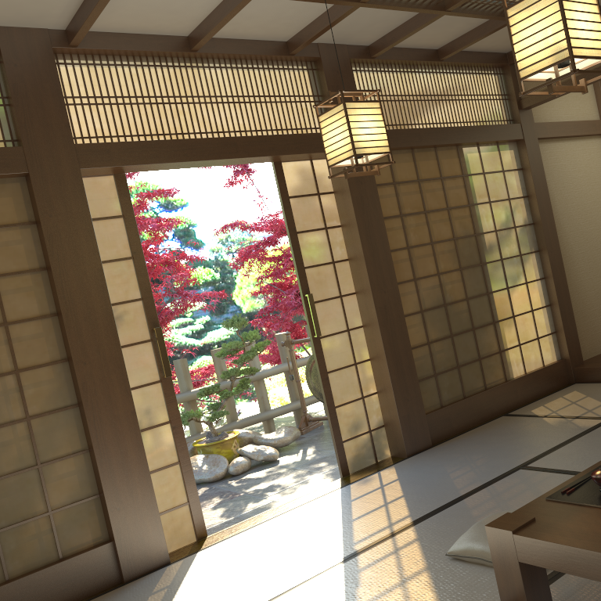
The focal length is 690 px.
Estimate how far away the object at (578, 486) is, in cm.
271.2
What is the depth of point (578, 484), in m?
2.722
